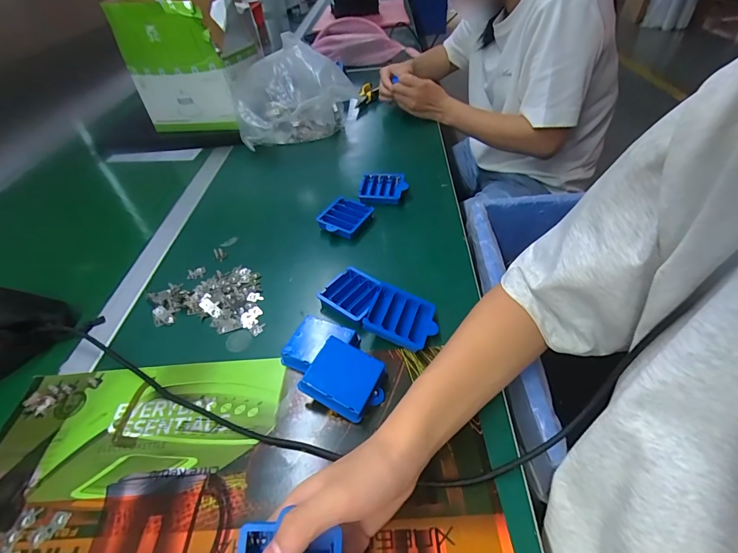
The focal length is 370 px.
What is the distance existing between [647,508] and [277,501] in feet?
0.91

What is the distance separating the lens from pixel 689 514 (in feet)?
0.83

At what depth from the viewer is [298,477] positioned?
32.8cm

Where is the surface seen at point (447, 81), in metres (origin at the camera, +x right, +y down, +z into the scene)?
(0.217, -0.540, 1.039)

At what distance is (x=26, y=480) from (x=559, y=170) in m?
1.03

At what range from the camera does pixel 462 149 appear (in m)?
1.08

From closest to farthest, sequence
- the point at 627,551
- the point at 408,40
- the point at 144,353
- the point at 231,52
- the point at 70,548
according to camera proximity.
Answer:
1. the point at 627,551
2. the point at 70,548
3. the point at 144,353
4. the point at 231,52
5. the point at 408,40

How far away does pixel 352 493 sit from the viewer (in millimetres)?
242

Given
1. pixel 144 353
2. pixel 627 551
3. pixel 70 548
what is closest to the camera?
pixel 627 551

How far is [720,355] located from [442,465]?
0.21 m

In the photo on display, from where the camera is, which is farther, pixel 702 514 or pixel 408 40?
pixel 408 40

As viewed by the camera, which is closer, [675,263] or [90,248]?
[675,263]

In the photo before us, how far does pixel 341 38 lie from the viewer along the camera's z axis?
112.4cm

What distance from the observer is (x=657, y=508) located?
256 mm

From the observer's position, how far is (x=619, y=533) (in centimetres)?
28.0

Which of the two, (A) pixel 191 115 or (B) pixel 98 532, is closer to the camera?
(B) pixel 98 532

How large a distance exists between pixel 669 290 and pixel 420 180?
1.512 ft

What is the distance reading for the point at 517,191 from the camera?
903mm

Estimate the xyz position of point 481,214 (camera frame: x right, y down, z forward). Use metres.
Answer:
(0.170, -0.094, 0.569)

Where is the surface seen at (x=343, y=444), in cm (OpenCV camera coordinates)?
(-2.4, 15.5, 34.4)

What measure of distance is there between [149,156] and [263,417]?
2.286 feet

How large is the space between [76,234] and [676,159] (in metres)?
1.03

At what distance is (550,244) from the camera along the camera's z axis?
14.49 inches
